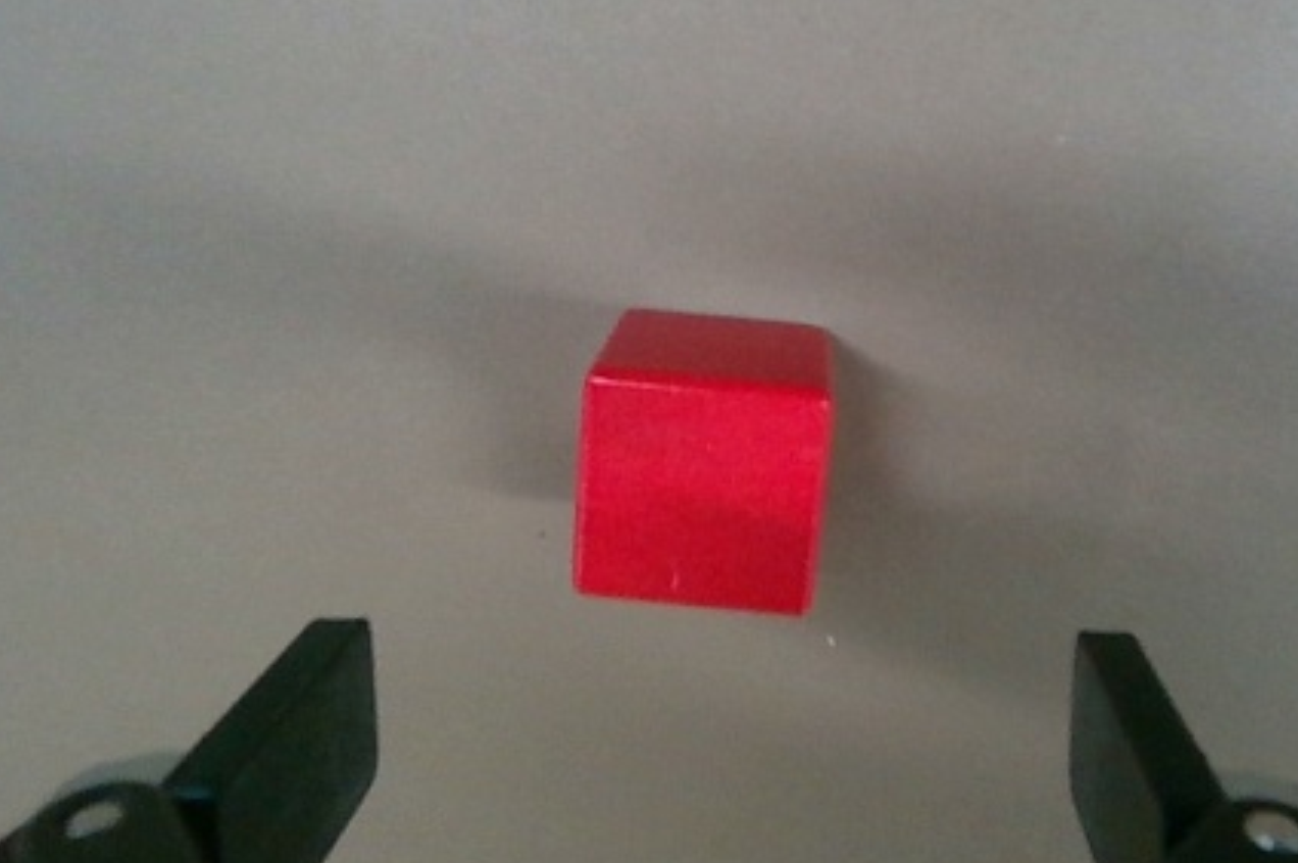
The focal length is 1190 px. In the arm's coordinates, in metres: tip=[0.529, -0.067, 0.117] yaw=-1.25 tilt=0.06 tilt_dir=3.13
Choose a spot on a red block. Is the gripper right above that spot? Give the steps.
Red block: at (705, 433)
Going straight down, the gripper lands at: (752, 526)
Offset right in the image ≈ -0.009 m
Offset up in the image ≈ 0.019 m
Image right, in the arm's axes = (cos(yaw), sin(yaw)) = (cos(-1.25), sin(-1.25)) = (0.315, -0.949)
Image up, in the arm's axes = (-sin(yaw), cos(yaw)) = (0.949, 0.315)
Move = offset right × image right + offset up × image up = -0.009 × (0.315, -0.949) + 0.019 × (0.949, 0.315) = (0.015, 0.015) m
Target = tip + move = (0.529, -0.067) + (0.015, 0.015) = (0.544, -0.052) m
Length of the move = √(0.015² + 0.015²) = 0.021 m
Lined up (within 0.02 m)? 0.021 ≥ 0.02, so no
